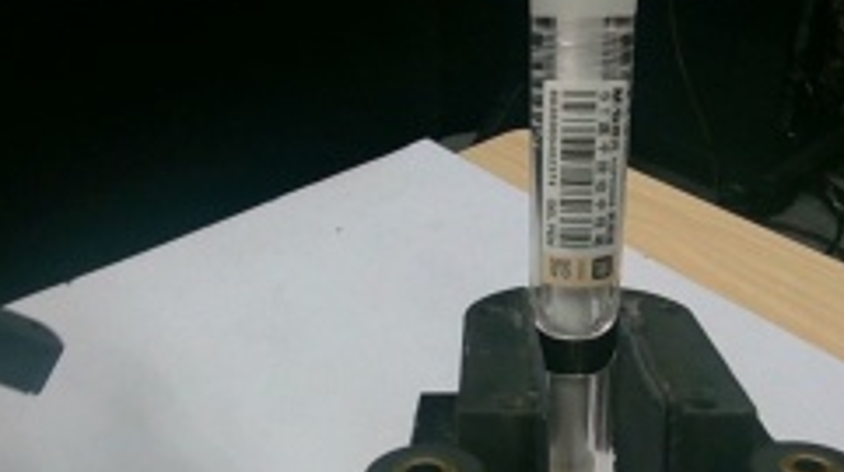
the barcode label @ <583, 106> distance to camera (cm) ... 8.0
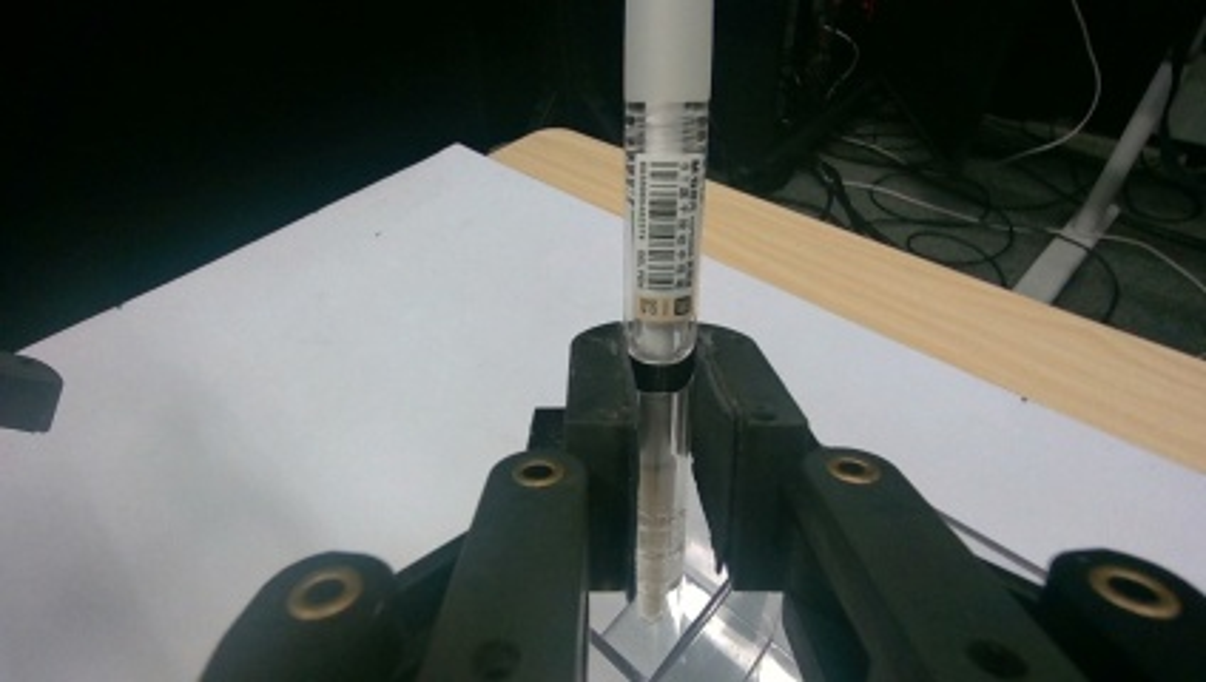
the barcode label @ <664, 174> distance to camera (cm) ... 8.0
